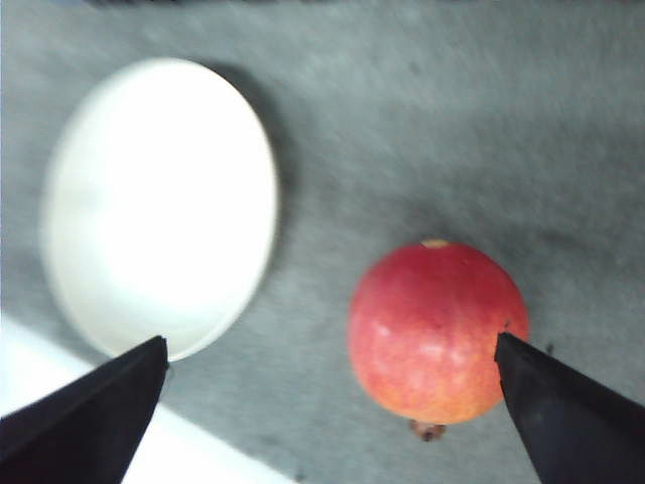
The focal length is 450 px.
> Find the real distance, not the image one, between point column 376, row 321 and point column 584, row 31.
roughly 175 mm
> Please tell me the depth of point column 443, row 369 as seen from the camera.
roughly 171 mm
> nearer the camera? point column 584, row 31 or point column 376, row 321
point column 376, row 321
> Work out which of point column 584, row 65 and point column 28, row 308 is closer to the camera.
point column 584, row 65
